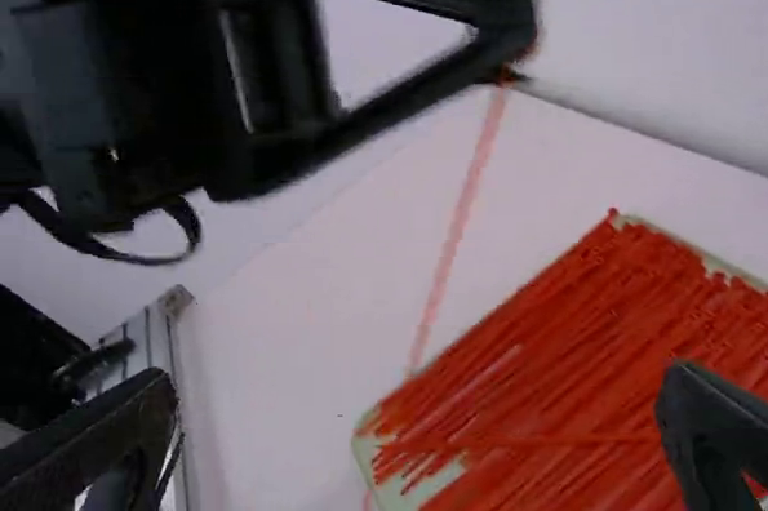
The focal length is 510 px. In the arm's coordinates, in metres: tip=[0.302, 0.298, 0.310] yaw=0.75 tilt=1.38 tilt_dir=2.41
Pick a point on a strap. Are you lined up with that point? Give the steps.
Strap: at (32, 204)
Where the gripper would land if lowered straight down: below the image
Gap right in the image ≈ -0.100 m
Gap up in the image ≈ 0.059 m
Image right, in the arm's axes = (cos(yaw), sin(yaw)) = (cos(0.75), sin(0.75)) = (0.732, 0.682)
Image up, in the arm's axes = (-sin(yaw), cos(yaw)) = (-0.682, 0.732)
Move = gap right × image right + gap up × image up = -0.100 × (0.732, 0.682) + 0.059 × (-0.682, 0.732) = (-0.113, -0.025) m
Goal = tip + move = (0.302, 0.298) + (-0.113, -0.025) = (0.189, 0.273) m
Length of the move = √((-0.113)² + (-0.025)²) = 0.116 m
Lined up (within 0.02 m)? 0.116 ≥ 0.02, so no
